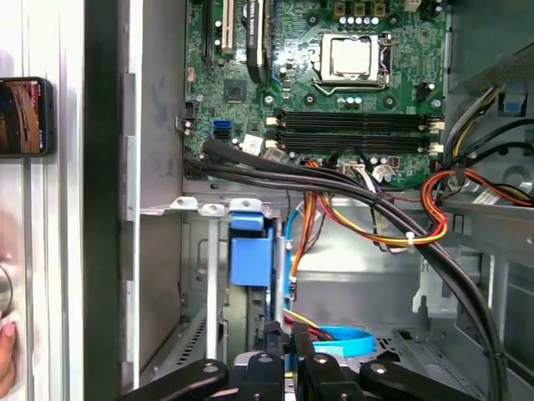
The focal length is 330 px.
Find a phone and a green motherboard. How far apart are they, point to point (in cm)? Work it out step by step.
Phone: at (27, 98), depth: about 32.7 cm
Green motherboard: at (221, 92), depth: about 31.6 cm
Difference in the image plane: about 19.7 cm
Depth difference = 32.7 - 31.6 = 1.1 cm
Straight-line distance = sqrt(difference in the image plane^2 + depth difference^2) = sqrt(19.7^2 + 1.1^2) = 19.7 cm
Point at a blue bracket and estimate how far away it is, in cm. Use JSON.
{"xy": [251, 254], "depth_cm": 18.0}
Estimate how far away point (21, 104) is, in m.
0.328
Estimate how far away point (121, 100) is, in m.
0.165
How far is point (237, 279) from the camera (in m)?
0.180
